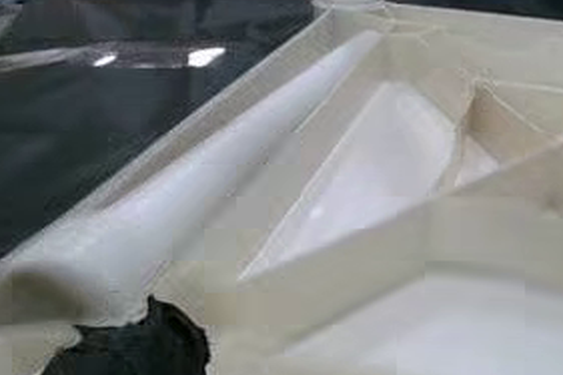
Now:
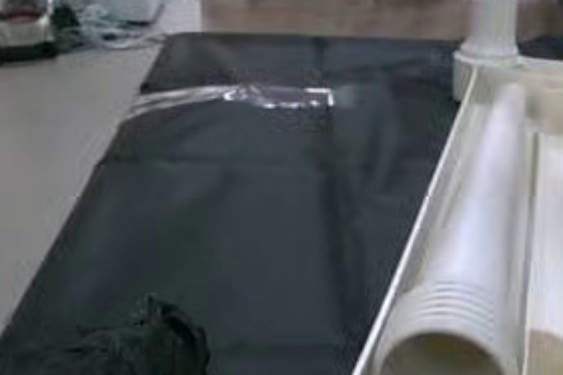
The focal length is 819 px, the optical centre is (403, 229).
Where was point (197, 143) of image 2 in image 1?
[34, 109]
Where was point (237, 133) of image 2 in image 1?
[82, 96]
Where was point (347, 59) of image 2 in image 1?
[226, 15]
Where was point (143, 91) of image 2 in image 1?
out of view
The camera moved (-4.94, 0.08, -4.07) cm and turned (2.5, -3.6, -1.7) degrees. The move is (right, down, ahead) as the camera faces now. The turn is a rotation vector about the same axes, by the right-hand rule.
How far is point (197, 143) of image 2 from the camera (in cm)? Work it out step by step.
Same point in image 1: (34, 109)
Lens distortion: small
Corrected for the turn = (34, 109) rotated by (-2.5, 3.6, 1.7) degrees = (99, 138)
Parallax in x = 99 - 197 = -98 px
Pixels from centre = 99 - 403 = -304 px
Depth = (focal length × move right - pixels from centre × move ahead) / parallax = (819 × (-4.94) - (-304) × (-4.07)) / (-98) = (-4045.86 - 1237.28) / (-98) = -5283.14 / (-98) = 53.9 cm
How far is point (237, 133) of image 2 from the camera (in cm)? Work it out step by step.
Same point in image 1: (82, 96)
Lens distortion: small
Corrected for the turn = (82, 96) rotated by (-2.5, 3.6, 1.7) degrees = (145, 127)
Parallax in x = 145 - 237 = -92 px
Pixels from centre = 145 - 403 = -258 px
Depth = (focal length × move right - pixels from centre × move ahead) / parallax = (819 × (-4.94) - (-258) × (-4.07)) / (-92) = (-4045.86 - 1050.06) / (-92) = -5095.92 / (-92) = 55.4 cm
